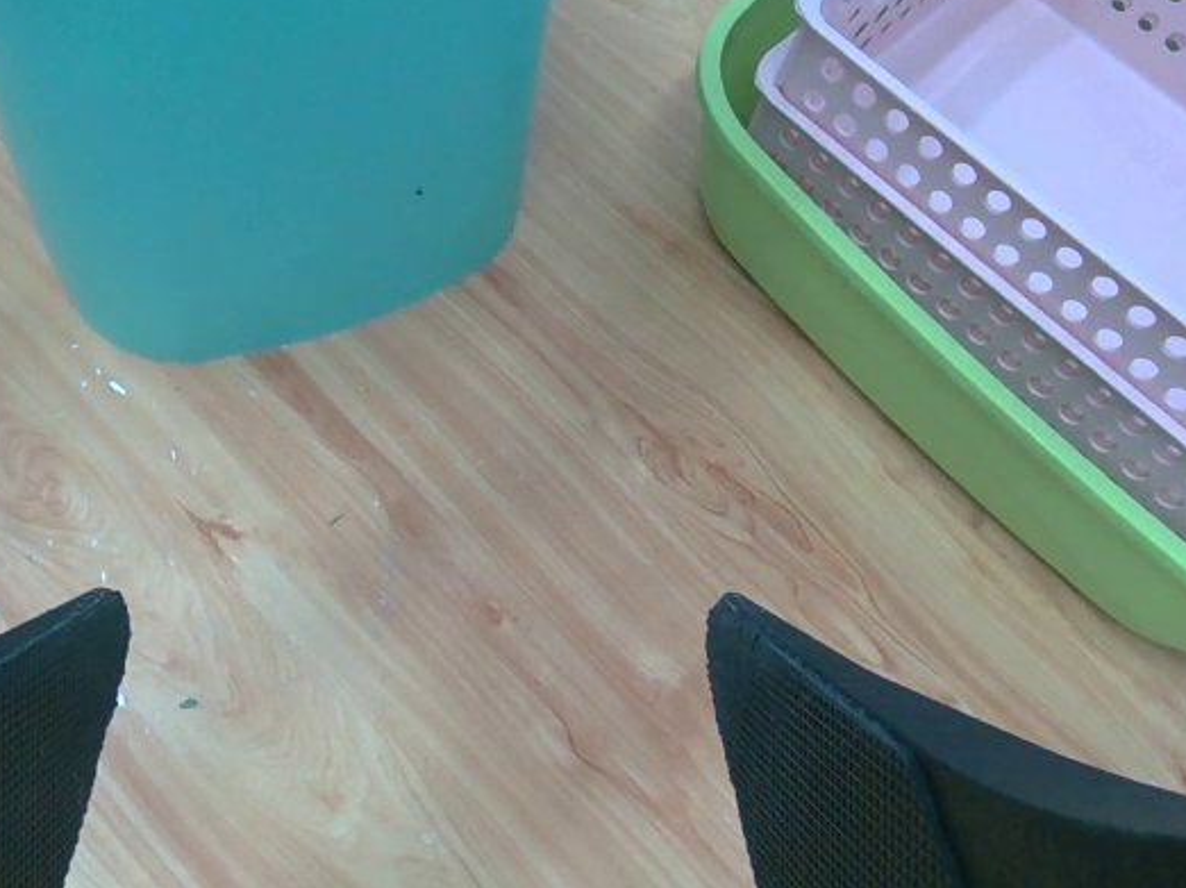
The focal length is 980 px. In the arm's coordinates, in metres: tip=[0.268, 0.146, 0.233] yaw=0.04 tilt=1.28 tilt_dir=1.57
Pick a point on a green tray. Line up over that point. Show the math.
Green tray: at (1125, 562)
Where the gripper would land: (367, 787)
Error right in the picture ≈ 0.265 m
Error up in the picture ≈ 0.072 m
Picture right, in the arm's axes = (cos(yaw), sin(yaw)) = (cos(0.04), sin(0.04)) = (0.999, 0.040)
Picture up, in the arm's axes = (-sin(yaw), cos(yaw)) = (-0.040, 0.999)
Move = error right * picture right + error up * picture up = 0.265 * (0.999, 0.040) + 0.072 * (-0.040, 0.999) = (0.262, 0.083) m
Goal = tip + move = (0.268, 0.146) + (0.262, 0.083) = (0.530, 0.229) m
Distance to move = sqrt(0.262^2 + 0.083^2) = 0.275 m
Lined up before moving (within 0.02 m)? 0.275 >= 0.02, so no
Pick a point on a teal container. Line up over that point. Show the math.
Teal container: at (264, 101)
Where the gripper would land: (367, 787)
Error right in the picture ≈ -0.042 m
Error up in the picture ≈ 0.184 m
Picture right, in the arm's axes = (cos(yaw), sin(yaw)) = (cos(0.04), sin(0.04)) = (0.999, 0.040)
Picture up, in the arm's axes = (-sin(yaw), cos(yaw)) = (-0.040, 0.999)
Move = error right * picture right + error up * picture up = -0.042 * (0.999, 0.040) + 0.184 * (-0.040, 0.999) = (-0.049, 0.182) m
Goal = tip + move = (0.268, 0.146) + (-0.049, 0.182) = (0.219, 0.328) m
Distance to move = sqrt((-0.049)^2 + 0.182^2) = 0.188 m
Lined up before moving (within 0.02 m)? 0.188 >= 0.02, so no
